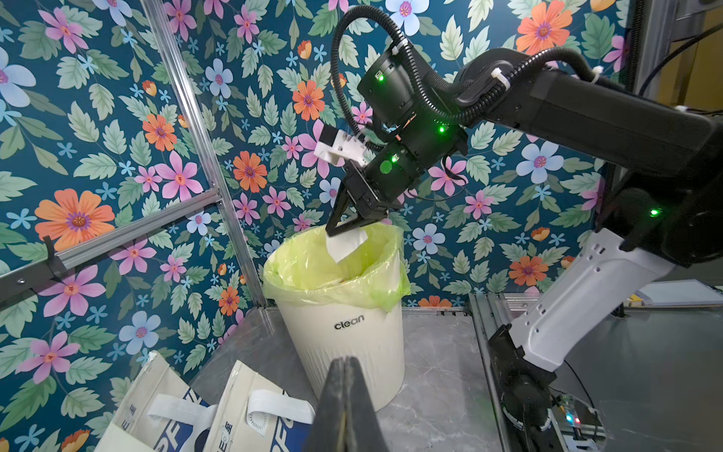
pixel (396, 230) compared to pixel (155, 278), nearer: Pixel (396, 230).
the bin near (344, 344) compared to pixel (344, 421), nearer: Pixel (344, 421).
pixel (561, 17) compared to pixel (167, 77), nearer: Pixel (561, 17).
